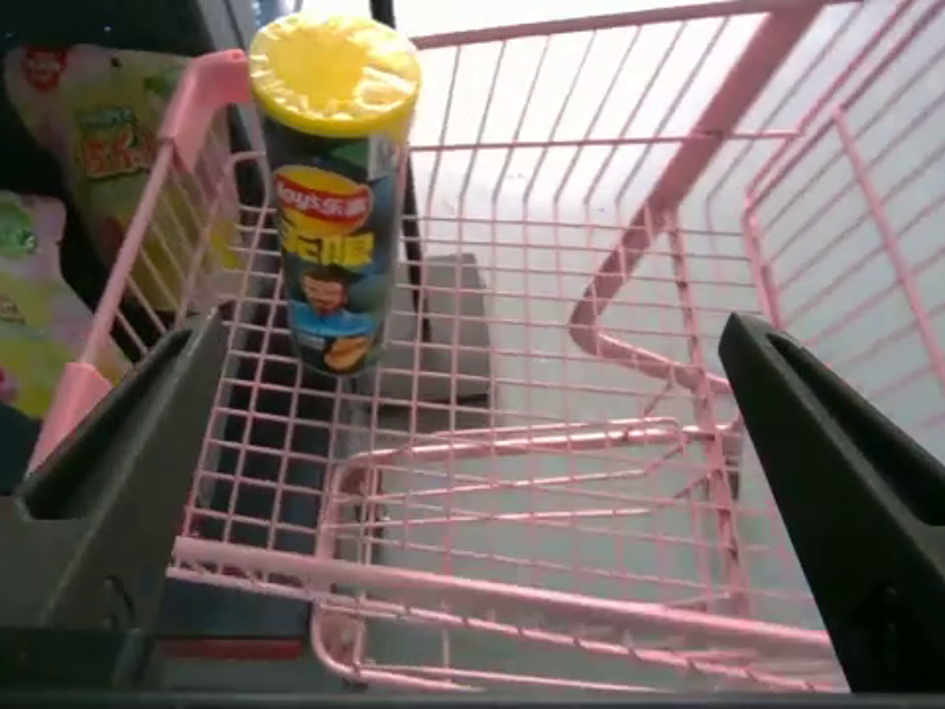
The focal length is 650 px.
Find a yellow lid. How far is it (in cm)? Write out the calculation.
Pixel: (333, 65)
Opposite edges: (251, 75), (418, 75)
Size in the image = 418 - 251 = 167 px
Physical size ≈ 6.6 cm
Depth = focal length · physical size / size in the image = 650 · 6.6 / 167 = 25.7 cm
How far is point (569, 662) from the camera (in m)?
0.876
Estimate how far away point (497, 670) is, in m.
0.873
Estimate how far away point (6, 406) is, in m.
0.537
